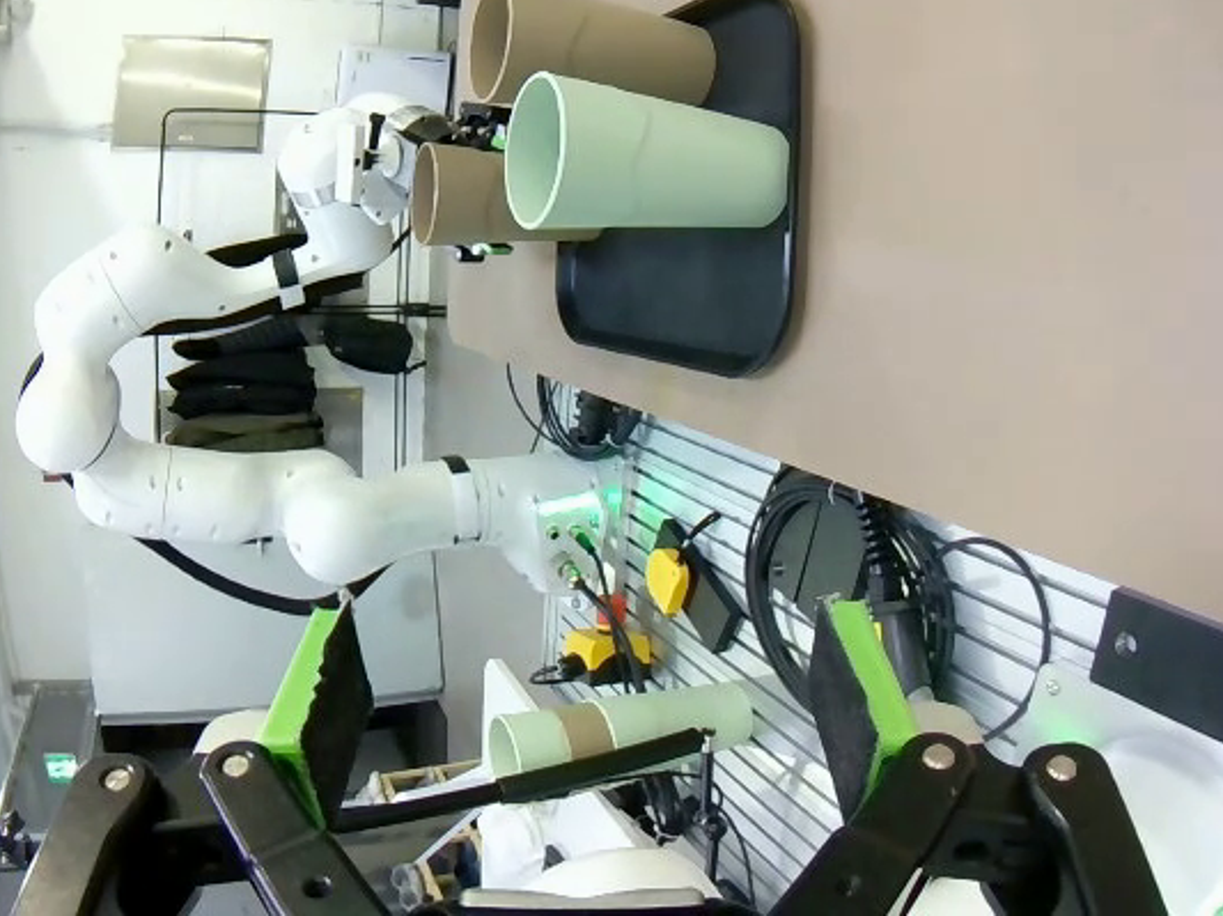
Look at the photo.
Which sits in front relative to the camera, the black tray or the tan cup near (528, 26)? tan cup
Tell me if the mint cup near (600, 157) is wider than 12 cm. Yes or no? No
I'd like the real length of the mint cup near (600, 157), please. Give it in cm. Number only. 17
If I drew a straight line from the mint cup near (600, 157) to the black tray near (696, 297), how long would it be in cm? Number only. 19
